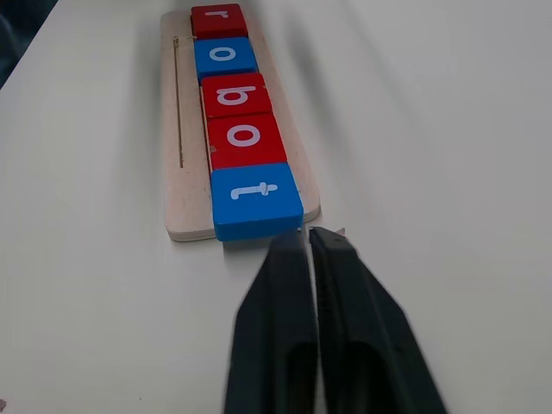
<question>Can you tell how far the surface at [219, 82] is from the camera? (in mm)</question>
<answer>About 165 mm from the camera.</answer>
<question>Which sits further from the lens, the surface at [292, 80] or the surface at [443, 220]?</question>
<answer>The surface at [292, 80] is further away.</answer>
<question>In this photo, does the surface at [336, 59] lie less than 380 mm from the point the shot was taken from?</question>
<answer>yes</answer>
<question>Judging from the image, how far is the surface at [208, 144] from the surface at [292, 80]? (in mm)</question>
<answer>They're about 74 mm apart.</answer>
